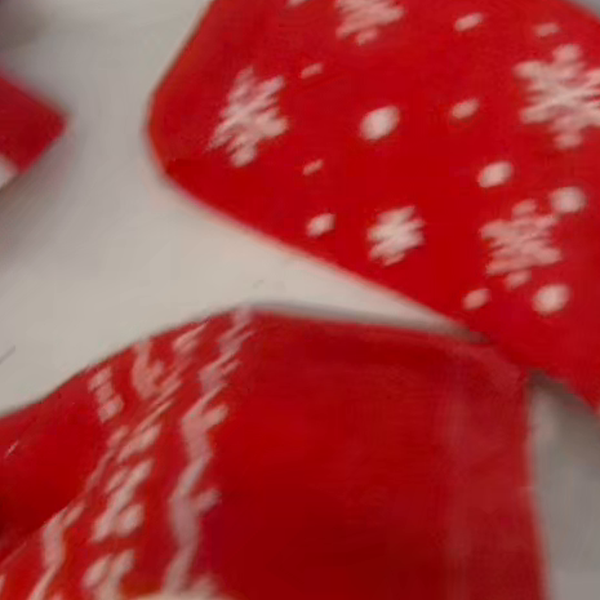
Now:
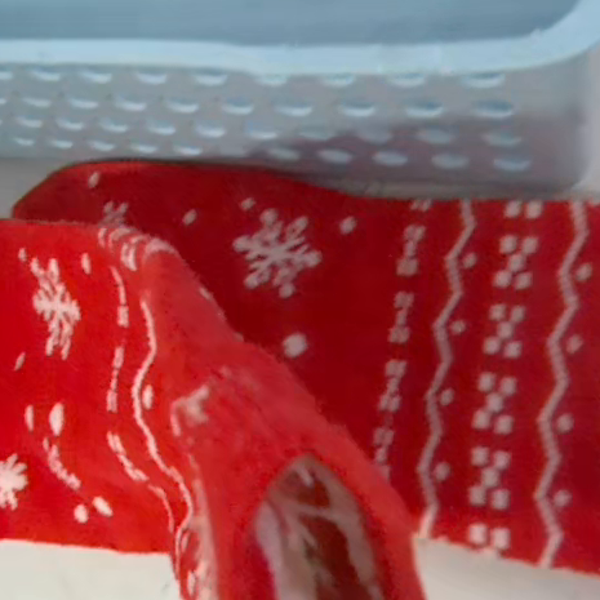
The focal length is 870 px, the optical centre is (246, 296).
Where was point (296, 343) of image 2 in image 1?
[567, 200]
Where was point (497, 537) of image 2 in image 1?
out of view
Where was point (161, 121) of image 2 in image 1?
out of view
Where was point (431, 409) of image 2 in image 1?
out of view
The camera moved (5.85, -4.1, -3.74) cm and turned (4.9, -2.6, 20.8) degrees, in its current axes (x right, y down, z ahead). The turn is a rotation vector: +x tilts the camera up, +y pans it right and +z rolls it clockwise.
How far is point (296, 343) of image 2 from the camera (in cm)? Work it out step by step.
In image 1: (567, 200)
Lens distortion: small, but non-square pixels can throw off triangulation
Depth by eye: about 23.1 cm
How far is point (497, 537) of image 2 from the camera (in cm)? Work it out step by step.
In image 1: out of view, so can't triangulate
Depth by eye: about 19.9 cm
